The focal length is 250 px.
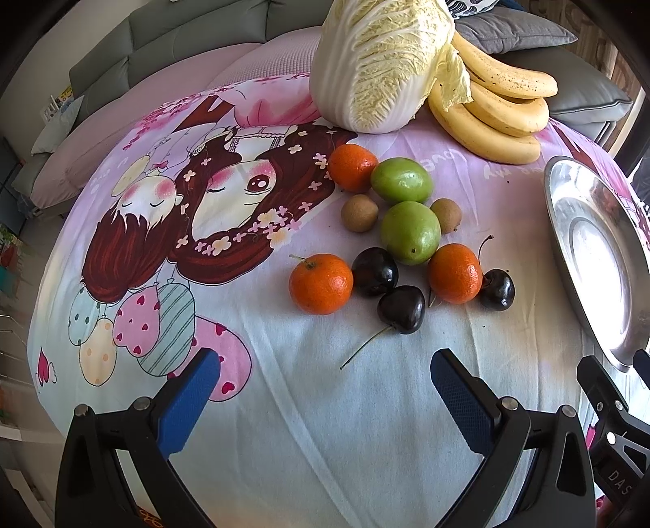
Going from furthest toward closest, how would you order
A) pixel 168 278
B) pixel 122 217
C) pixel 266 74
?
1. pixel 266 74
2. pixel 122 217
3. pixel 168 278

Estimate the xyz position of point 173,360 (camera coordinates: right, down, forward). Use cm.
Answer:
(-10.8, 5.8, 14.8)

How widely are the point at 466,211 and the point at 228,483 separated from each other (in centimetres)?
26.2

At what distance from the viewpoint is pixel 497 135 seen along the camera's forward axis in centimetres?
17.4

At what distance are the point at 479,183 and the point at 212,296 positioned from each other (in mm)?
241

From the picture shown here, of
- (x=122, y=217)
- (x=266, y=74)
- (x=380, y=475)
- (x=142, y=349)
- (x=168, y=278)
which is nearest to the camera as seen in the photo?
(x=380, y=475)

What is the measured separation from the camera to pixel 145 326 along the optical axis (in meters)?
0.160

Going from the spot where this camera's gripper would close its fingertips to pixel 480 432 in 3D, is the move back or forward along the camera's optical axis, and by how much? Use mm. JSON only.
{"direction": "back", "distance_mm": 71}

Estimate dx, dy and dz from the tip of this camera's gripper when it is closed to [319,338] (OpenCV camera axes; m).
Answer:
(-0.003, 0.001, 0.017)

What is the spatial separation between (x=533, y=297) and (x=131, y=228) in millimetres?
367

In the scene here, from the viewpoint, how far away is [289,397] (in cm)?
13.4

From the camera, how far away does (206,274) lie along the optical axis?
17.3 centimetres

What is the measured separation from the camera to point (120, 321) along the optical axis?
0.163 m

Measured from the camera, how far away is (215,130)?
238 millimetres

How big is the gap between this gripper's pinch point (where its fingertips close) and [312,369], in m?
0.022

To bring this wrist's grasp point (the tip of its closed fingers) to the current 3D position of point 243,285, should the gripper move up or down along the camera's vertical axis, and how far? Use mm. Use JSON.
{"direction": "up", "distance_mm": 30}

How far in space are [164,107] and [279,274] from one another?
0.467 meters

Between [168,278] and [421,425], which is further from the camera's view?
[168,278]

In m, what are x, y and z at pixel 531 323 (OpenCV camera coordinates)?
(0.150, 0.031, 0.131)

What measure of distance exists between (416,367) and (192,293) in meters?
0.162

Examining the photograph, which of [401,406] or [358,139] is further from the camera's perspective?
[358,139]

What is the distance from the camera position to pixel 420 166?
159 mm

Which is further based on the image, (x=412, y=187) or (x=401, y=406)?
(x=412, y=187)

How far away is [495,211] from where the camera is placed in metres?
0.168

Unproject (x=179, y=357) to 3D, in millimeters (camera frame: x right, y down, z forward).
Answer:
(-102, 55, 148)

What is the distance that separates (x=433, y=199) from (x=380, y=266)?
3.35 inches

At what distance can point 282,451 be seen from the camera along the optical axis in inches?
4.75
